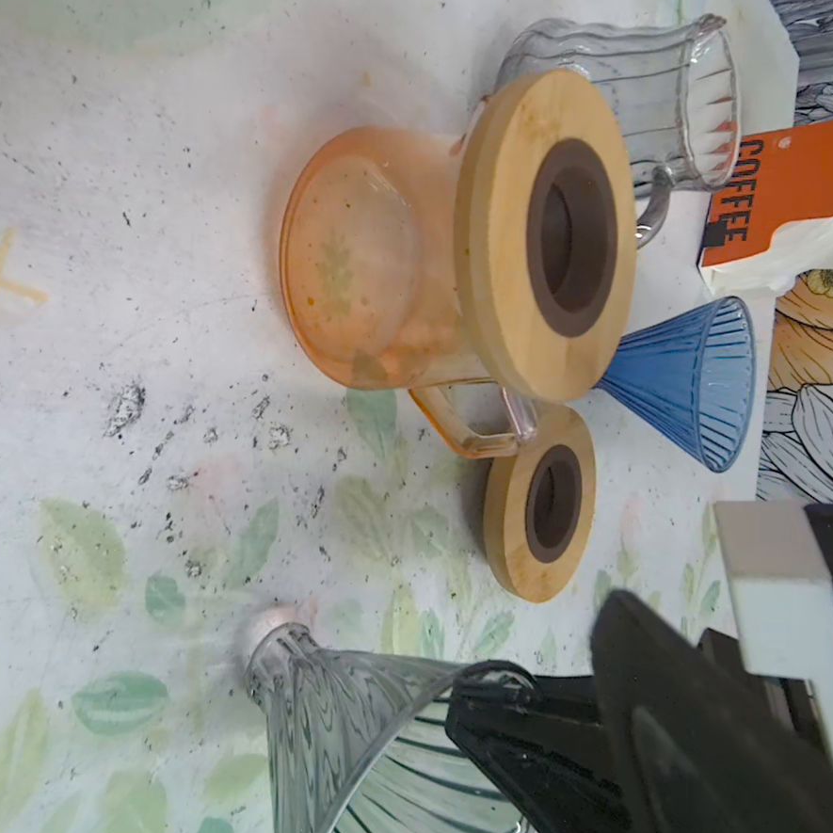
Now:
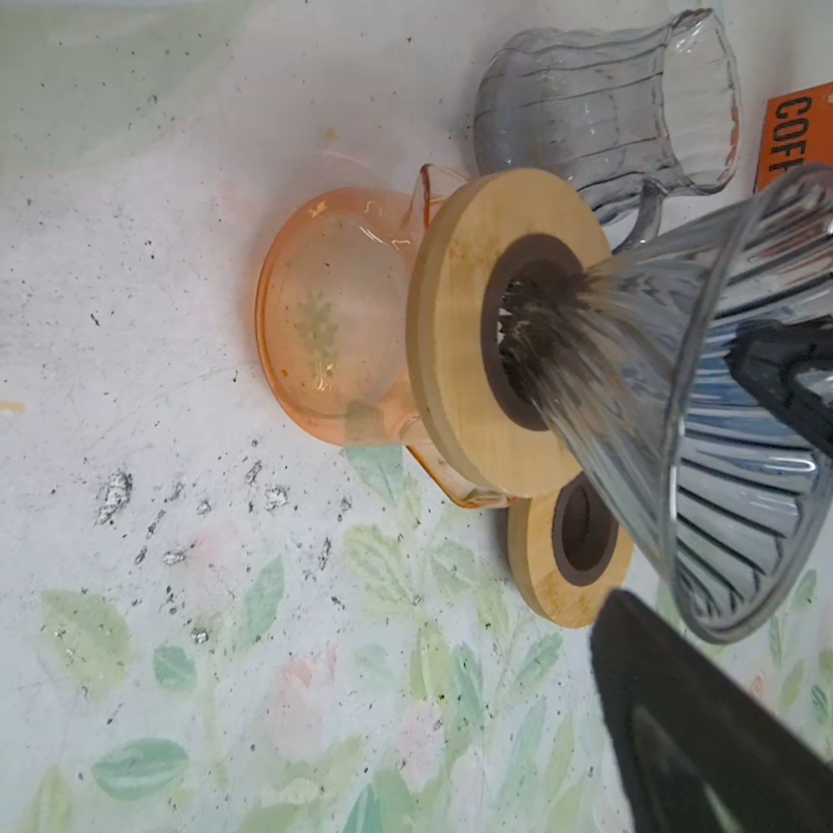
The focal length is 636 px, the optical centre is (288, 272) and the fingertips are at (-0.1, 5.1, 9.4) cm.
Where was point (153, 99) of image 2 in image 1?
[207, 3]
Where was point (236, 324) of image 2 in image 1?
[261, 251]
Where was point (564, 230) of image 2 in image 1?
[606, 151]
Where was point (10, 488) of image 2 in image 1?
[22, 383]
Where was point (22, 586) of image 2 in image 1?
[23, 491]
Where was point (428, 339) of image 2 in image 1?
[481, 233]
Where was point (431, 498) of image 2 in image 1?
[418, 460]
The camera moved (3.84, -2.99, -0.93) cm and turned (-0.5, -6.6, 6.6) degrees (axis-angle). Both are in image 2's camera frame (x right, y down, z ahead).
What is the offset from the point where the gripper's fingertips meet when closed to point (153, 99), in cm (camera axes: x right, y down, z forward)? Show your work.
Same point in image 1: (207, 3)
Lens distortion: small
With the camera's turn undone = (207, 3) rotated by (0.5, 6.6, -6.6) degrees = (250, 6)
Disparity in x = 250 − 153 = 97 px
Pixels from centre = 250 − 288 = -38 px
Depth = (focal length × move right − pixels from centre × move ahead) / disparity = (636 × 3.84 − (-38) × (-0.93)) / 97 = (2442.24 − 35.34) / 97 = 2406.9 / 97 = 24.8 cm
Right of the camera ≈ -5.2 cm
Down from the camera ≈ -6.3 cm
Offset = (right, down, depth) − fingertips = (-5.2, -6.3, 24.8) − (-0.1, 5.1, 9.4) = (-5.1, -11.4, 15.4) cm
Between the fingers? no
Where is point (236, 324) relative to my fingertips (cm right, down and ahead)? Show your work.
Same point in image 1: (261, 251)
Lens distortion: small
With the camera's turn undone = (261, 251) rotated by (0.5, 6.6, -6.6) degrees = (332, 244)
Disparity in x = 332 − 236 = 96 px
Pixels from centre = 332 − 288 = 44 px
Depth = (focal length × move right − pixels from centre × move ahead) / disparity = (636 × 3.84 − 44 × (-0.93)) / 96 = (2442.24 − (-40.92)) / 96 = 2483.16 / 96 = 25.9 cm
Right of the camera = (x − centre x) × depth / focal length = (236 − 288) × 25.9 / 636 = -2.1 cm
Down from the camera = (y − centre y) × depth / focal length = (324 − 272) × 25.9 / 636 = 2.1 cm
Offset = (right, down, depth) − fingertips = (-2.1, 2.1, 25.9) − (-0.1, 5.1, 9.4) = (-2.0, -3.0, 16.5) cm
Between the fingers? no
